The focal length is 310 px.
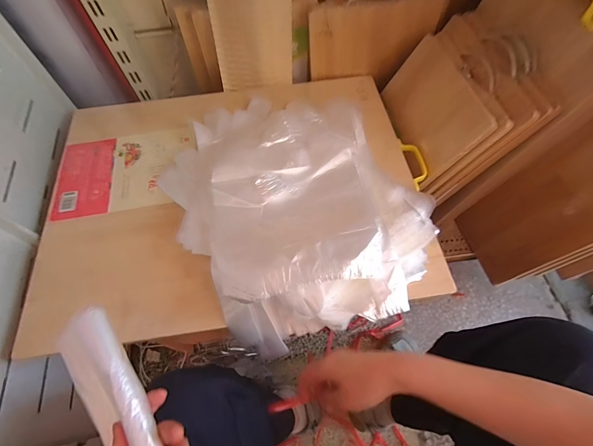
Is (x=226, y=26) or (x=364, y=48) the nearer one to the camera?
(x=226, y=26)

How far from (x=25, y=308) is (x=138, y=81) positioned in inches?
20.54

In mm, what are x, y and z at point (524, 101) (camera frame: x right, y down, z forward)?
(366, -194, 503)

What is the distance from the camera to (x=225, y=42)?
626mm

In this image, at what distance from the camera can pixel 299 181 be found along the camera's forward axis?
1.635 ft

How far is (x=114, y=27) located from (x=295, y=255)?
60.4 centimetres

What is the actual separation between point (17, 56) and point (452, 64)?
0.81 meters

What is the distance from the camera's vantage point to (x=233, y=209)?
48.7 centimetres

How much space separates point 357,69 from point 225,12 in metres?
0.30

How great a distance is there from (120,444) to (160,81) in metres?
0.77

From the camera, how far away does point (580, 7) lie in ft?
1.52

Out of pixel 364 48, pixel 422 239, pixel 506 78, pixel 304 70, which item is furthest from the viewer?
pixel 304 70

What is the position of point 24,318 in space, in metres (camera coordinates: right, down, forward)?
(-0.418, 0.147, 0.485)

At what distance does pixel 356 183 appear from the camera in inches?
19.27

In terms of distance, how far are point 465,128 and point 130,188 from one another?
618mm

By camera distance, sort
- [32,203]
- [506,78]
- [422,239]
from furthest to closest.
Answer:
[32,203], [506,78], [422,239]

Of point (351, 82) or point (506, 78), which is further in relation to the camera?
point (351, 82)

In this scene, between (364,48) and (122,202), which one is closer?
(122,202)

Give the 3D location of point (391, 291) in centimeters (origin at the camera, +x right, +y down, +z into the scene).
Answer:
(12.7, 9.2, 42.2)

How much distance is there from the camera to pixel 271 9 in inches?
23.33

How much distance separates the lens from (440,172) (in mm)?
591

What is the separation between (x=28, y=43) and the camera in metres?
0.62

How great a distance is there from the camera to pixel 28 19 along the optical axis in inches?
23.61
